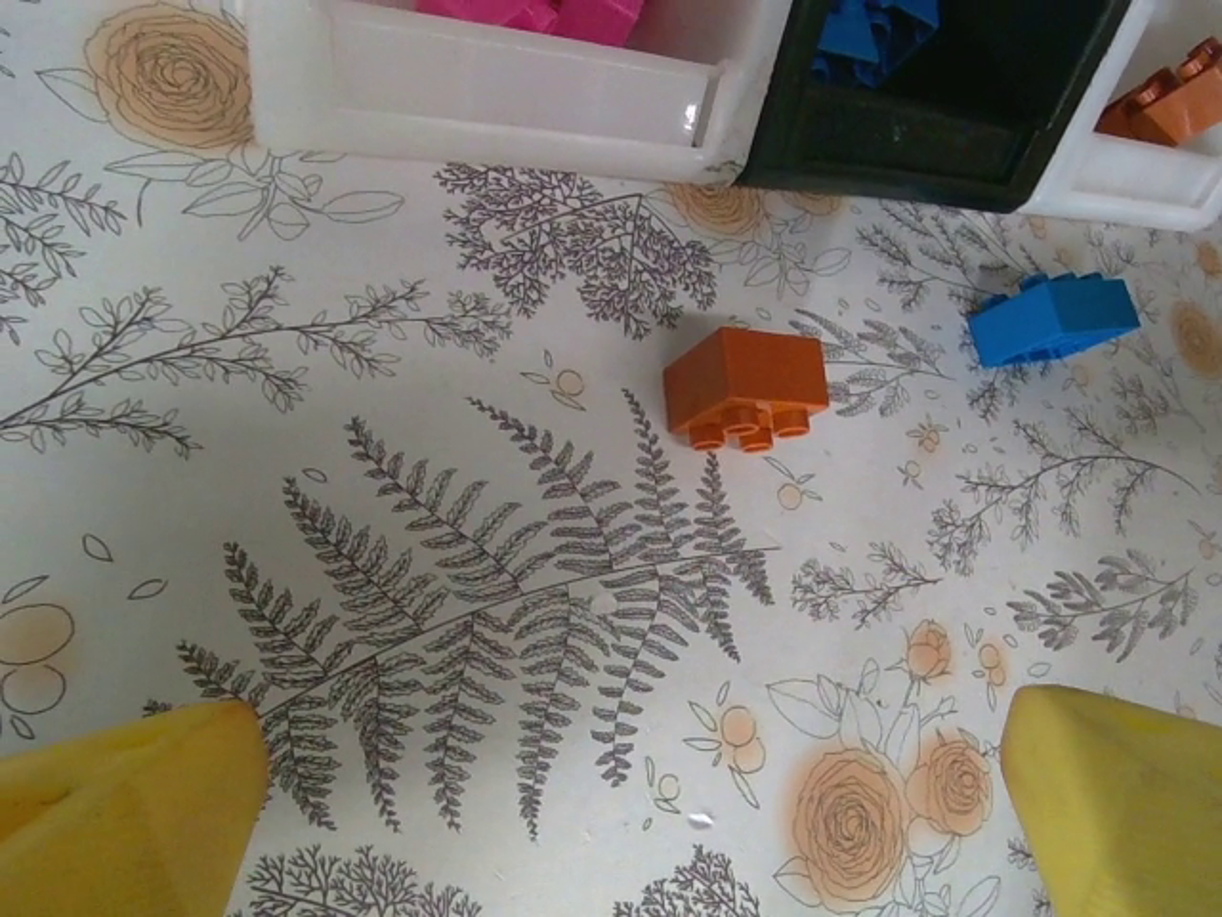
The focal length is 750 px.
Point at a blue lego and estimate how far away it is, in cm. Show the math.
Location: (1058, 316)
Edge pixels: (975, 340), (1127, 290)
Span in pixels = sqrt((1127 - 975)**2 + (340 - 290)**2) = 160 px
Actual span ~ 5.5 cm
Distance from the camera = focal length * actual span / span in pixels = 750 * 5.5 / 160 = 25.8 cm
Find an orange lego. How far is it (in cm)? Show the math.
Location: (753, 386)
Edge pixels: (665, 389), (827, 389)
Span in pixels = 827 - 665 = 162 px
Actual span ~ 4.3 cm
Distance from the camera = focal length * actual span / span in pixels = 750 * 4.3 / 162 = 19.9 cm
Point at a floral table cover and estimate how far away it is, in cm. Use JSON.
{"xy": [346, 469], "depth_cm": 16.8}
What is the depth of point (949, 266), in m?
0.278
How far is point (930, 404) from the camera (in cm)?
25.4
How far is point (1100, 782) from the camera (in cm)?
7.5
